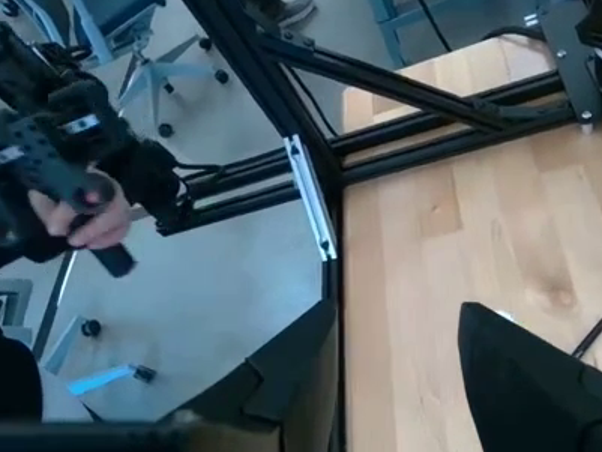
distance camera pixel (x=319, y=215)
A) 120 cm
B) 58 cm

B) 58 cm

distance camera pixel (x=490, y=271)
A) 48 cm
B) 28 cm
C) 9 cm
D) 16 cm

A) 48 cm

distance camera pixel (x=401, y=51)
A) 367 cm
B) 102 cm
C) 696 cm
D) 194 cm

D) 194 cm

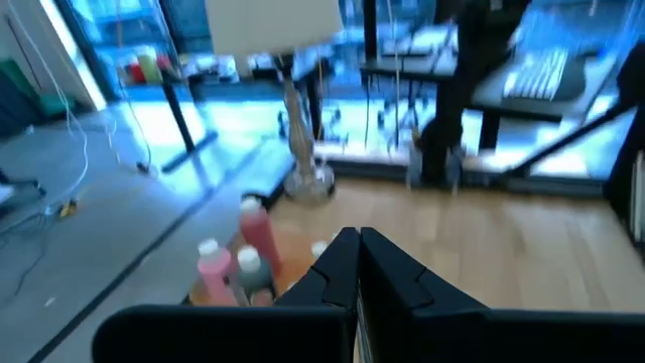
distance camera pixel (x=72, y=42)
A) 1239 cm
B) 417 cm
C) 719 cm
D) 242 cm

B) 417 cm

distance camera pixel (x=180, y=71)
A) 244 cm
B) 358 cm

A) 244 cm

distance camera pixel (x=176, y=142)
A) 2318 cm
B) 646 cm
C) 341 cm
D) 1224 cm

C) 341 cm

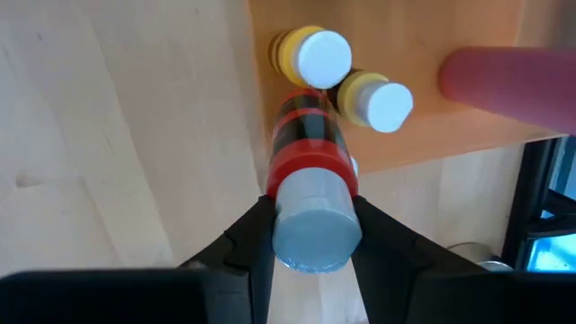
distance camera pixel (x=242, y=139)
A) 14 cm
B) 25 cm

B) 25 cm

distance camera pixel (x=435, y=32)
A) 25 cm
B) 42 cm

A) 25 cm

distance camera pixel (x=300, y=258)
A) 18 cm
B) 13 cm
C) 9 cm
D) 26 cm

C) 9 cm

